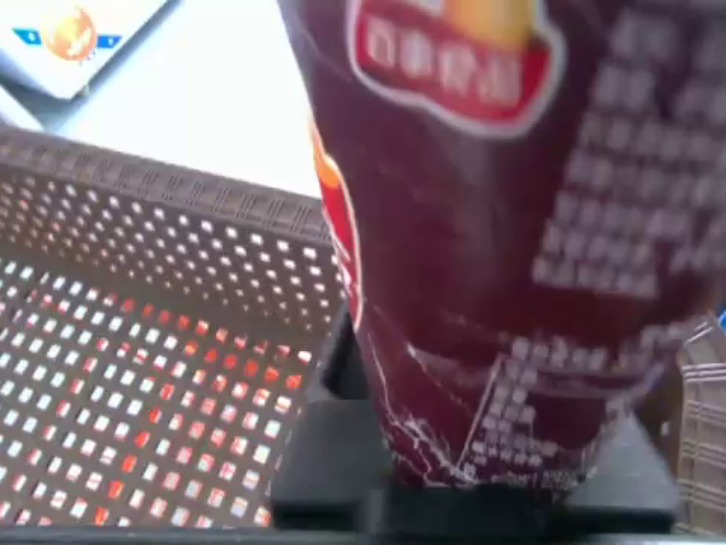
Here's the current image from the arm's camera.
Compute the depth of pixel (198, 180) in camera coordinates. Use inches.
8.1 in.

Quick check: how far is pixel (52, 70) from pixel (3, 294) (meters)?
Straight line: 0.909 m.

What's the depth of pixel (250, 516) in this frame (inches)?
Close to 8.3 in.

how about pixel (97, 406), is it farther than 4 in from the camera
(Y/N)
Y

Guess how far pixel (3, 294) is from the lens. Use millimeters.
Around 282 mm.

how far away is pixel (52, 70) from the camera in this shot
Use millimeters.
Roughly 996 mm.

